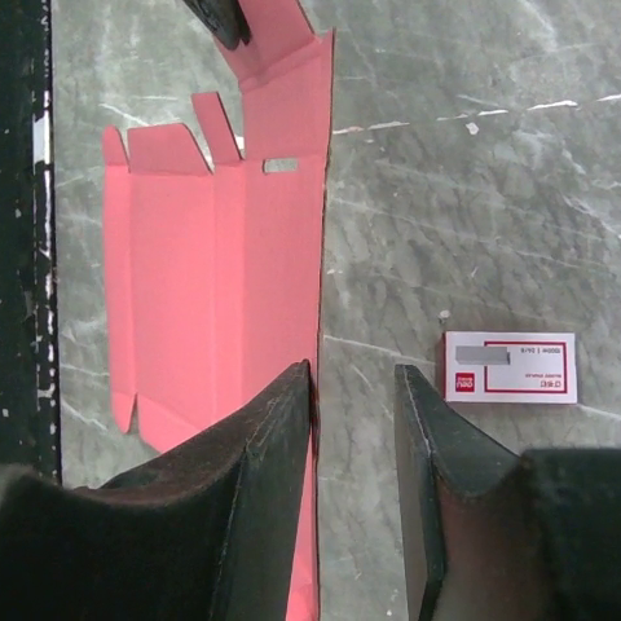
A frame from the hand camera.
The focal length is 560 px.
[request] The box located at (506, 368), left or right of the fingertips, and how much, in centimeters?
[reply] Right 7.5 cm.
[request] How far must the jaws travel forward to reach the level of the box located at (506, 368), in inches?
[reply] 3.3 in.
